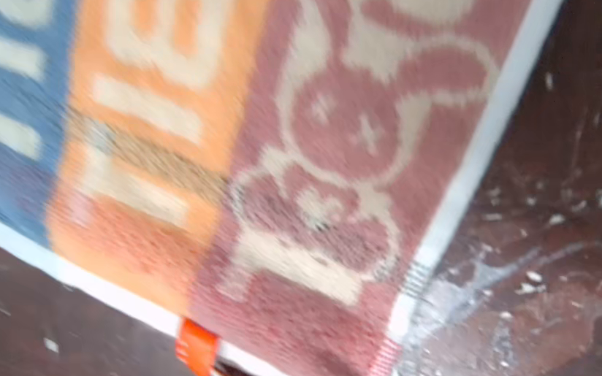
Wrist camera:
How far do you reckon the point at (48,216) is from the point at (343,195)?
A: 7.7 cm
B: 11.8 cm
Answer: B
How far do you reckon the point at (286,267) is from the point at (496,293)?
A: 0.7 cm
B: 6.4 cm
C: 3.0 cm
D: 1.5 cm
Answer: B
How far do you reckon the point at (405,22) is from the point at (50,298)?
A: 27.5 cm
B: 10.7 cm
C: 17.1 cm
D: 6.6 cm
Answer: C
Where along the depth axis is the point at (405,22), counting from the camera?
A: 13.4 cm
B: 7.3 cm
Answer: A
